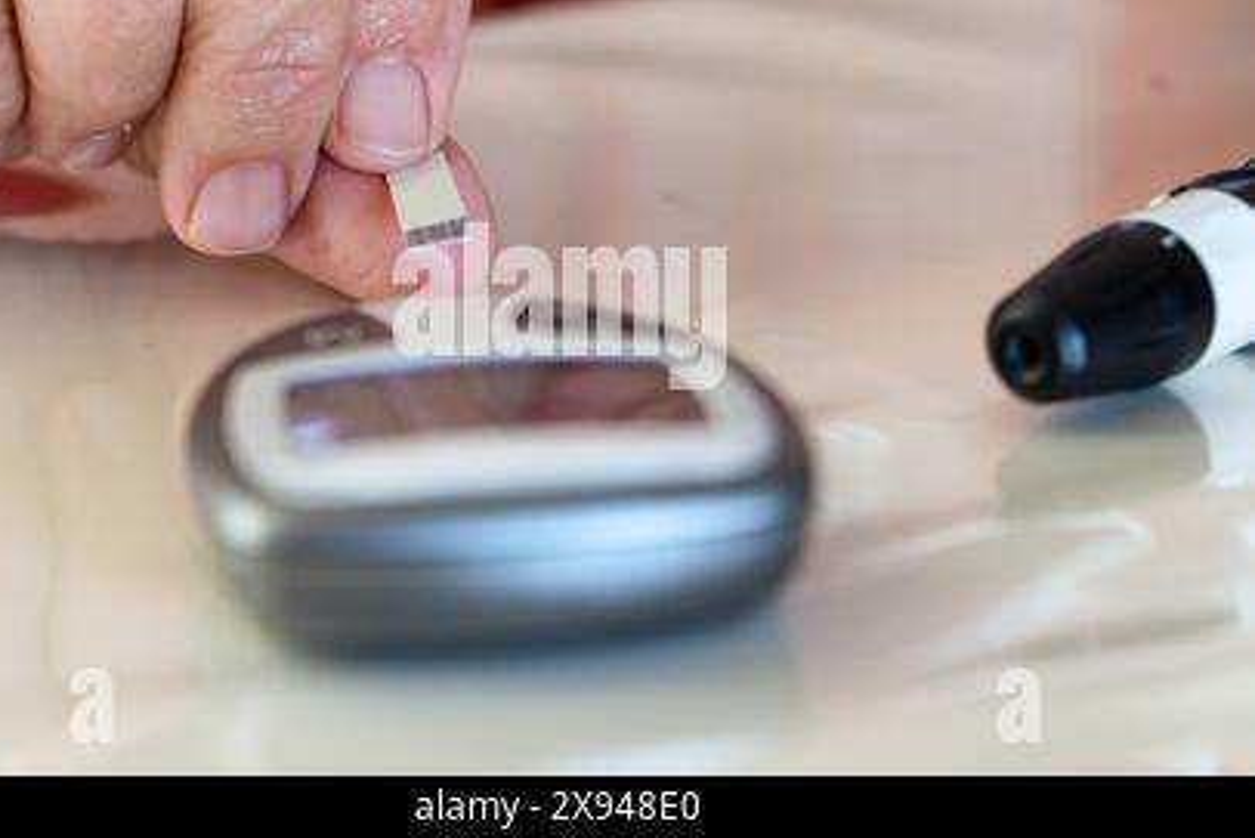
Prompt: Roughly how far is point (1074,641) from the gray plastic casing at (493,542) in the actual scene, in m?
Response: around 0.06 m

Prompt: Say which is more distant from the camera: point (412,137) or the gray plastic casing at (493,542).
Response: point (412,137)

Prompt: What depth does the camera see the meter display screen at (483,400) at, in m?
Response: around 0.34 m

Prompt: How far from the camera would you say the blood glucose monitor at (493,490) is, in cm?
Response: around 32 cm

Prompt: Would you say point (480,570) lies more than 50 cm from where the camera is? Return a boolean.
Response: false

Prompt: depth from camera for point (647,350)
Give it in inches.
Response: around 14 in

